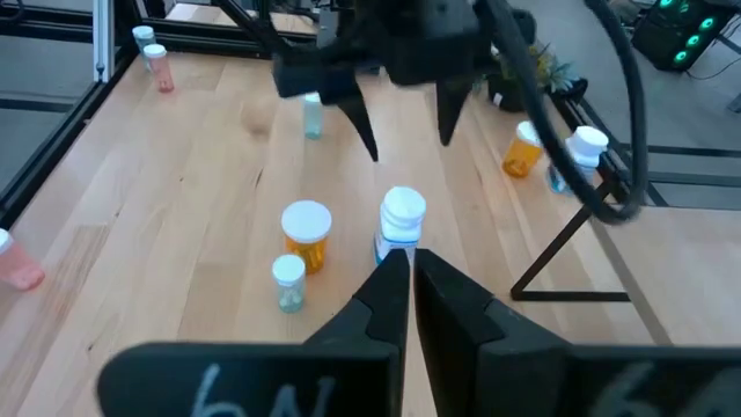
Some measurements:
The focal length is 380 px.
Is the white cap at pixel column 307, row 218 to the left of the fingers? Yes.
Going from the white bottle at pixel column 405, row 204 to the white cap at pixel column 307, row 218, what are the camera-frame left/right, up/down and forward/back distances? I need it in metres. Left by 0.091 m, down by 0.013 m, back by 0.003 m.
